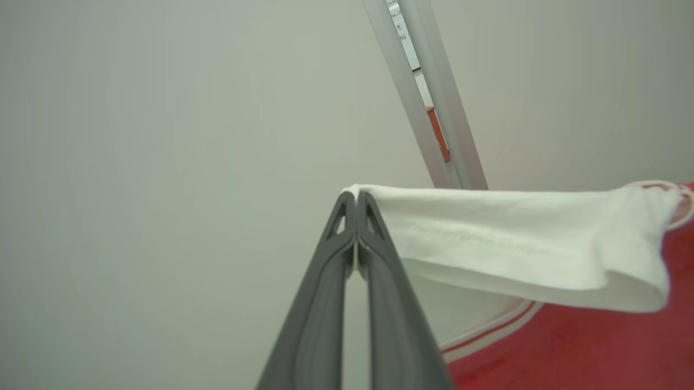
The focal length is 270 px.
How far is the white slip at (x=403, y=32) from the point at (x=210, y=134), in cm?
about 31.8 cm
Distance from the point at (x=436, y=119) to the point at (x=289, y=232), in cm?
about 28.6 cm
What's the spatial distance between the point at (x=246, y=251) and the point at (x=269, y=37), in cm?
about 32.4 cm
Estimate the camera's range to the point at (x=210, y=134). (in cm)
about 38.7 cm
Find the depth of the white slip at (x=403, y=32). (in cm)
about 37.5 cm
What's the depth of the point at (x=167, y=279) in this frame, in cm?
about 43.0 cm
